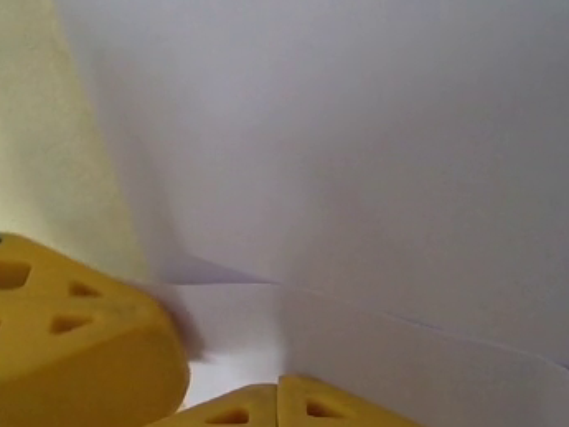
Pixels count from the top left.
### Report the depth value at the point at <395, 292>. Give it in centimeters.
6.9 centimeters

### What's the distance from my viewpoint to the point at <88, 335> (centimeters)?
8.8 centimeters

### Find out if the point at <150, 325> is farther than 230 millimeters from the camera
no

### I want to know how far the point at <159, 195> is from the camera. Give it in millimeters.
102 millimeters

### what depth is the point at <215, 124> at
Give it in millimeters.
82 millimeters

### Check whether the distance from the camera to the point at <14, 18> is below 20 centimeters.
yes

